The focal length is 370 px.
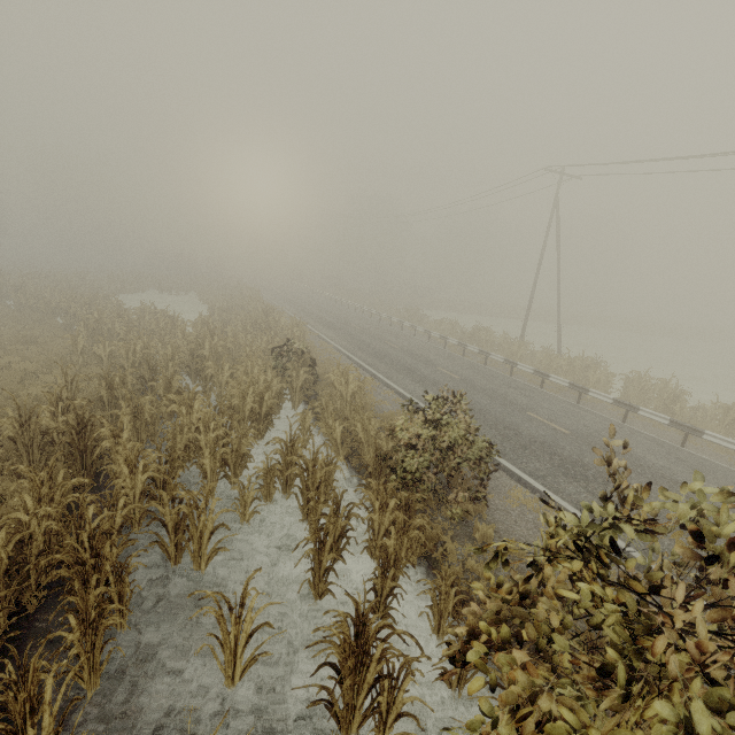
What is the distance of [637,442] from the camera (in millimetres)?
12289

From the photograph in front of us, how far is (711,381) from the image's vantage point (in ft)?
90.1

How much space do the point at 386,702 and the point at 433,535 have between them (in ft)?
10.9

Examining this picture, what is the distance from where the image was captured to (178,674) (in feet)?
15.5

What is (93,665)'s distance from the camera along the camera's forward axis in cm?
434

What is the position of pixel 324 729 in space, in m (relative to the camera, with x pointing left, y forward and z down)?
(0.51, 4.39, 4.33)

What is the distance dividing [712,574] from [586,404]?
15943 millimetres

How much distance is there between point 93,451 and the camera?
760cm

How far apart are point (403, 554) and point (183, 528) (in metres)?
3.56

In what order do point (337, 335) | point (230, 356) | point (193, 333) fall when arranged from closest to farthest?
point (193, 333) < point (230, 356) < point (337, 335)

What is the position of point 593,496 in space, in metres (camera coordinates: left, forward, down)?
(-5.44, 8.85, 3.11)

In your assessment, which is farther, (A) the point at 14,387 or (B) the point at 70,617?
(A) the point at 14,387

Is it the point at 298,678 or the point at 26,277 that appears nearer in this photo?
the point at 298,678

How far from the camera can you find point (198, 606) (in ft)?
18.5

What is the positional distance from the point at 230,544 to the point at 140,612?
1.70 meters

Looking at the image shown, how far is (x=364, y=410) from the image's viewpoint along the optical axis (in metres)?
12.2

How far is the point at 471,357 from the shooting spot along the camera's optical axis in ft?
76.7

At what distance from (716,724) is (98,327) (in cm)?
2093

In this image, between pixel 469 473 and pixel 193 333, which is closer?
pixel 469 473

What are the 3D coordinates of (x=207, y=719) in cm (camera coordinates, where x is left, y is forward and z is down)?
(189, 434, 415)

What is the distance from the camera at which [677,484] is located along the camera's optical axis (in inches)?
384

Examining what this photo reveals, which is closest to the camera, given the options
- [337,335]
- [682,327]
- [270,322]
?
[270,322]

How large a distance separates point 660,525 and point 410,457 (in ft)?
14.6
